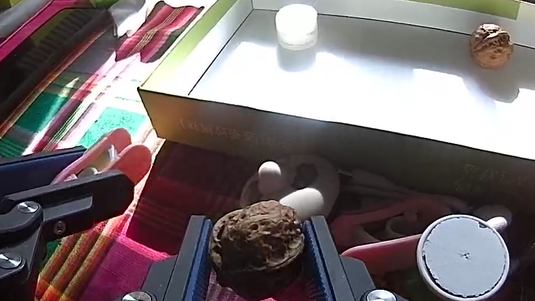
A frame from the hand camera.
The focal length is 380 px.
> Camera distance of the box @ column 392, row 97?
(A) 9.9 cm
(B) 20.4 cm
B
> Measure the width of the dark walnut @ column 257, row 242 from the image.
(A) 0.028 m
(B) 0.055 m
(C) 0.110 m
A
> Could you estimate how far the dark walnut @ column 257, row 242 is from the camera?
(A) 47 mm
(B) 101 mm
B
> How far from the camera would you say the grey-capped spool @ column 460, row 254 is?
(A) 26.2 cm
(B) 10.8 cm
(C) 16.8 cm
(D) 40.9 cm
B
